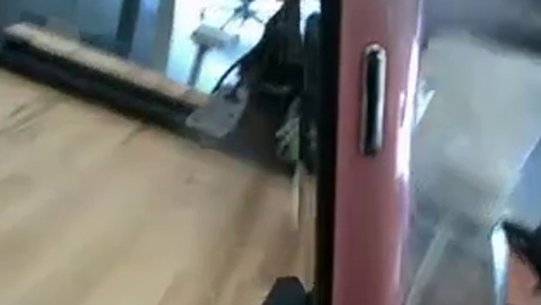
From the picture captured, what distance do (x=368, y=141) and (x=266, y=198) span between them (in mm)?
526

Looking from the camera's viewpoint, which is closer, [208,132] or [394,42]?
[394,42]

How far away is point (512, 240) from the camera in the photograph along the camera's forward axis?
630 millimetres

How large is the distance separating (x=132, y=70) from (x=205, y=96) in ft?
0.372

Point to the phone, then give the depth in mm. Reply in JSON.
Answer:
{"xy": [356, 156], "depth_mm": 65}

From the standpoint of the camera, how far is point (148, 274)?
1.392 ft

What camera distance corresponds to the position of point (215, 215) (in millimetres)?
532

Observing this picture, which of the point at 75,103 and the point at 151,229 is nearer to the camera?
the point at 151,229

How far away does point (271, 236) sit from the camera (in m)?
0.523

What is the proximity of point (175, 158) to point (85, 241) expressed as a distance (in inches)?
7.45

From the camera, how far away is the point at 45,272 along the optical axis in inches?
15.56

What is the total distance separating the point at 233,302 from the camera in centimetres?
42.4

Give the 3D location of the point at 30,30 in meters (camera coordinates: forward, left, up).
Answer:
(0.806, 0.334, 0.167)

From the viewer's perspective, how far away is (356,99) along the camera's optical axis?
2.52 inches

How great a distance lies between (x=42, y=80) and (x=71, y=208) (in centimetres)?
27.4

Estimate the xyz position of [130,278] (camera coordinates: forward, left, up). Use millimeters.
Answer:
(416, 105, -95)

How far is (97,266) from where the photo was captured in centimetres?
41.9

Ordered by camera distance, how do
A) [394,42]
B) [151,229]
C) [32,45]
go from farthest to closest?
[32,45], [151,229], [394,42]
